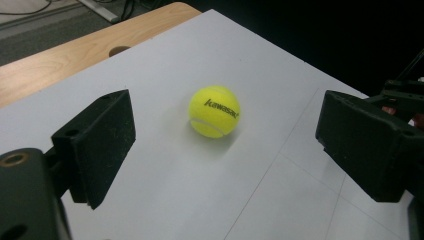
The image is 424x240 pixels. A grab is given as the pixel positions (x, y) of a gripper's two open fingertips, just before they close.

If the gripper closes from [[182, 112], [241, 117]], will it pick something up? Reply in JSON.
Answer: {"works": true}

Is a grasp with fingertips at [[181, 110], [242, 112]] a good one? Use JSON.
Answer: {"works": true}

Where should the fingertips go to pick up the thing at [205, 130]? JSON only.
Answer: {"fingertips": [[180, 104], [245, 125]]}

